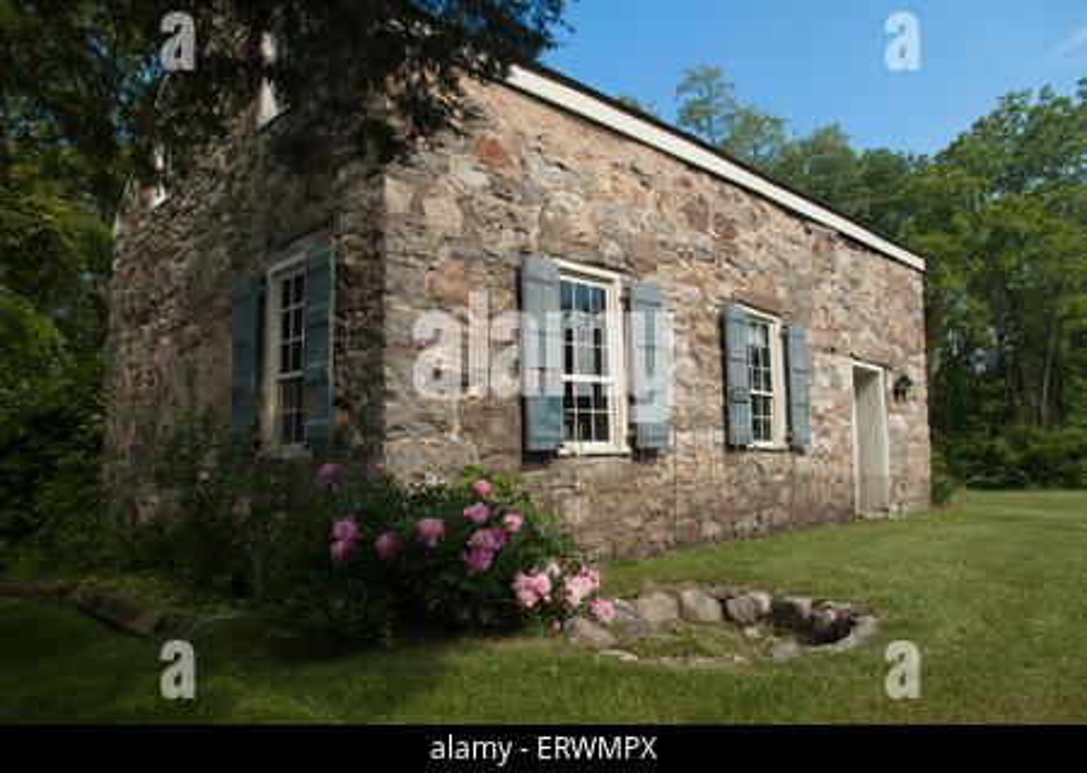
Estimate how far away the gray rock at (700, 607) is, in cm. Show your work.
Edge pixels: (679, 607), (722, 607)
True span ≈ 31.4 cm
Apparent span = 722 - 679 = 43 px
Focal length ≈ 660 px
Distance = focal length × true span / apparent span = 660 × 31.4 / 43 = 482.0 cm
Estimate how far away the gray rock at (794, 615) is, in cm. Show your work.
Edge pixels: (776, 612), (811, 612)
True span ≈ 24.2 cm
Apparent span = 811 - 776 = 35 px
Distance = focal length × true span / apparent span = 660 × 24.2 / 35 = 456.3 cm
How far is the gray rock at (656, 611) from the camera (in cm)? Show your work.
Edge pixels: (635, 608), (678, 608)
True span ≈ 31.2 cm
Apparent span = 678 - 635 = 43 px
Distance = focal length × true span / apparent span = 660 × 31.2 / 43 = 478.9 cm
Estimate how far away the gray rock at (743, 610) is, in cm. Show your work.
Edge pixels: (723, 609), (757, 609)
True span ≈ 24.0 cm
Apparent span = 757 - 723 = 34 px
Distance = focal length × true span / apparent span = 660 × 24.0 / 34 = 465.9 cm
